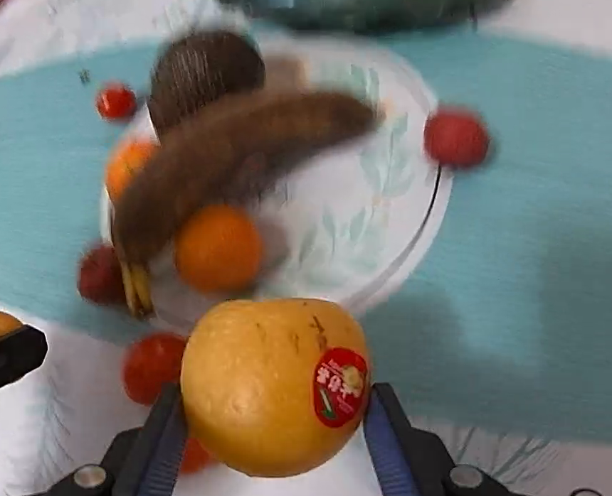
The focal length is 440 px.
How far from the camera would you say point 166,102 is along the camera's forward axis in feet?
0.696

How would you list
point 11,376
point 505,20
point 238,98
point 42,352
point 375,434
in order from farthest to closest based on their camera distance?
1. point 505,20
2. point 238,98
3. point 42,352
4. point 11,376
5. point 375,434

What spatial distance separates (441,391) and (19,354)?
174 mm

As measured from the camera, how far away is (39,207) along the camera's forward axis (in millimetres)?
266

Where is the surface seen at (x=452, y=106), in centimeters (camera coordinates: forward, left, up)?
(21.8, -8.0, 7.7)

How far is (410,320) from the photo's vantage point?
0.182 meters

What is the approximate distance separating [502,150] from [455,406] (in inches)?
5.00

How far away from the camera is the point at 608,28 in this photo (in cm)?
21.7

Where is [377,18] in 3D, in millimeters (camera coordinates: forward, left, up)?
(229, -44, 136)

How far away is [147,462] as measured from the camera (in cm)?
7.6

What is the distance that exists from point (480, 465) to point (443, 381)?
0.040 metres

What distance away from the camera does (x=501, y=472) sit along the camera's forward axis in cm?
14.8

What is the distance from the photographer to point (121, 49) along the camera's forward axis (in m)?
0.314

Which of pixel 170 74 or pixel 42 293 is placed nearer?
pixel 170 74

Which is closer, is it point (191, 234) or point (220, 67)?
point (191, 234)

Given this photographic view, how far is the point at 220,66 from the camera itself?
206 mm

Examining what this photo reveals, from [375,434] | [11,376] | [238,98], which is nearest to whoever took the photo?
[375,434]

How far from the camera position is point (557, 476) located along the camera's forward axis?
0.462 feet

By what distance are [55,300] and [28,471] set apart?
0.107 m

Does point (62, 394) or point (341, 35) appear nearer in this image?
point (62, 394)

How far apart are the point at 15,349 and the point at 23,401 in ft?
0.342

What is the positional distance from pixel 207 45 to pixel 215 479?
0.213 metres

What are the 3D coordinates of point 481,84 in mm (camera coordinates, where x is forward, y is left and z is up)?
(220, -100, 93)
